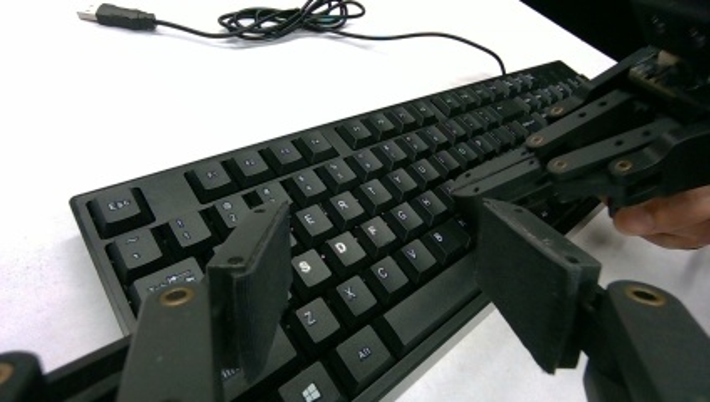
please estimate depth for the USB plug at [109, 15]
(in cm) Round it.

The depth is 24 cm.

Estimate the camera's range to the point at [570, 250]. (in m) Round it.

Its depth is about 0.07 m.

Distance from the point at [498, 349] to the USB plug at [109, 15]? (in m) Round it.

Best guess: 0.31 m.

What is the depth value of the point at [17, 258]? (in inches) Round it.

The camera is 6 in from the point at [17, 258].

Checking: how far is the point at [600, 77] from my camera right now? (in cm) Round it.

19 cm or so.

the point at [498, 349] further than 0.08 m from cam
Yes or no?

Yes

